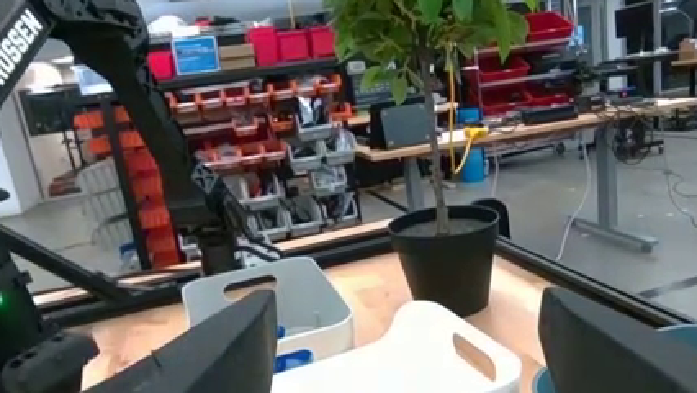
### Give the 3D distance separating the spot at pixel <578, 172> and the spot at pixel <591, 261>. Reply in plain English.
Just about 6.8 ft.

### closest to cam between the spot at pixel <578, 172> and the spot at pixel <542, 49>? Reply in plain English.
The spot at pixel <578, 172> is closest.

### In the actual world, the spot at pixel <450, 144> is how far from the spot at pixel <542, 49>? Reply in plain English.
It's about 11.3 ft.

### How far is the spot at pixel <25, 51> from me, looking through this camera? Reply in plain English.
About 1.5 ft from the camera.

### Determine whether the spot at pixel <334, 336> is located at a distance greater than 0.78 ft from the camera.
Yes.

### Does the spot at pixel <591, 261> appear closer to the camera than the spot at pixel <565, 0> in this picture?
Yes.

